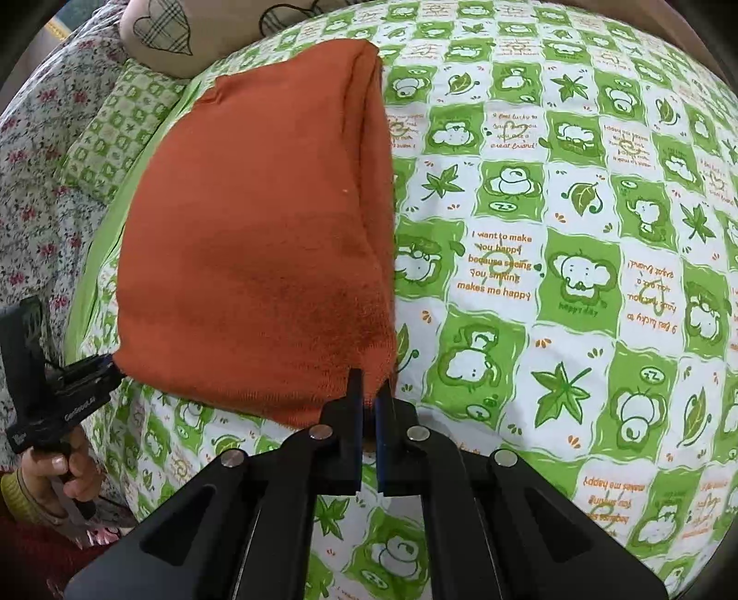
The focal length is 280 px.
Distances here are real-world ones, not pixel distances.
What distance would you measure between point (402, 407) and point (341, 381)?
0.030 meters

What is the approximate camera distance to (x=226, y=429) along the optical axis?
0.151m

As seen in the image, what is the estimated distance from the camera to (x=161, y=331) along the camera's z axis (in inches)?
6.22

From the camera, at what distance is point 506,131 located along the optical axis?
0.448 feet

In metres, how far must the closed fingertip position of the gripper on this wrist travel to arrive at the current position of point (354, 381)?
0.027

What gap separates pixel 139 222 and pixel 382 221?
20.5 centimetres

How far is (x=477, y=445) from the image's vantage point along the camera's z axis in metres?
0.096

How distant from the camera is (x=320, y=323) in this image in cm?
11.8

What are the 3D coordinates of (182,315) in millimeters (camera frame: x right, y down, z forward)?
(-112, 6, 147)

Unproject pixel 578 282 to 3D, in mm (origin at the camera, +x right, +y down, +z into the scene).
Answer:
(91, -9, 96)

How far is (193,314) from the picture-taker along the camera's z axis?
0.471 feet

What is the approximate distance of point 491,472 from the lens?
62 millimetres

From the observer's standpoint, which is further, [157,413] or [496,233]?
[157,413]

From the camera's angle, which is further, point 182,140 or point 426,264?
point 182,140

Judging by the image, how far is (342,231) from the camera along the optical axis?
4.65 inches

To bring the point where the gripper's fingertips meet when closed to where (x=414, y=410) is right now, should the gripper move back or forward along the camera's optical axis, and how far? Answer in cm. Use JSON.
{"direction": "back", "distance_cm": 3.6}

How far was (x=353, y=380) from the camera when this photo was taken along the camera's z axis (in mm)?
104

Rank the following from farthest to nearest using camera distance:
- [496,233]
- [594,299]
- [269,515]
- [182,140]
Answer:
1. [182,140]
2. [496,233]
3. [594,299]
4. [269,515]

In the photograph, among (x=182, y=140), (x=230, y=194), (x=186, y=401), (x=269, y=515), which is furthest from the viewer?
(x=182, y=140)

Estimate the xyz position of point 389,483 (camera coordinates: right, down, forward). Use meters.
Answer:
(0.006, 0.048, 0.065)

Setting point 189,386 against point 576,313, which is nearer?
point 576,313

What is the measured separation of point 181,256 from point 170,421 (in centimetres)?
12.6

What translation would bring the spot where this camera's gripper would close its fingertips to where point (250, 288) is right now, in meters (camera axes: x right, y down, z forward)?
(-0.057, -0.044, 0.000)

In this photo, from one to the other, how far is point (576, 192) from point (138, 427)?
1.218 feet

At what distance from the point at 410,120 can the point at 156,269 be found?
20.9cm

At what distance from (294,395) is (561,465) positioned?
0.380 feet

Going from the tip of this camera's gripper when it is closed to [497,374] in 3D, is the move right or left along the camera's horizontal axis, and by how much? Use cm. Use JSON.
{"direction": "right", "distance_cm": 5.2}
